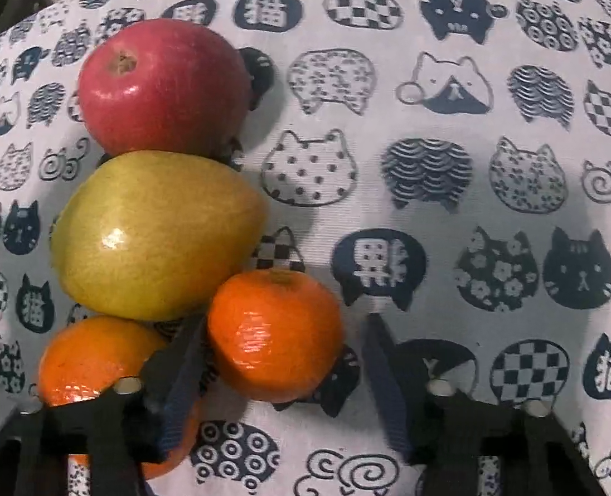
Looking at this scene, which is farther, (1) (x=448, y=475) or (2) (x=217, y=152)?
(2) (x=217, y=152)

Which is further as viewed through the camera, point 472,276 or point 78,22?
point 78,22

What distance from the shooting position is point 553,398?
11.2 centimetres

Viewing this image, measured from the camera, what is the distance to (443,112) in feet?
0.461

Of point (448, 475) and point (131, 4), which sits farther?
point (131, 4)

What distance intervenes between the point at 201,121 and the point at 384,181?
7.9 centimetres

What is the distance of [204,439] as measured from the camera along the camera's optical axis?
0.130m

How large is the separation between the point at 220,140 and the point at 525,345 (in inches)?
6.11

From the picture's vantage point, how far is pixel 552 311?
119mm

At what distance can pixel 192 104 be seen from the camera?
0.112 meters

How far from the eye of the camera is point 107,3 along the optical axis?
0.159 meters

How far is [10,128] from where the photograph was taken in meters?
0.171

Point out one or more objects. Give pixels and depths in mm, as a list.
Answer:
- mandarin (264, 321): 97 mm

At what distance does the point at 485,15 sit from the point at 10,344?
333 mm

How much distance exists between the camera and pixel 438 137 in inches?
5.53

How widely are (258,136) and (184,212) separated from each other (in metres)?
0.070

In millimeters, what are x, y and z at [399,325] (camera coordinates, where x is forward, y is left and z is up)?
(132, -38, -31)

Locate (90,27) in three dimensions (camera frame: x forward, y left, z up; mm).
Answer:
(164, 144, 150)
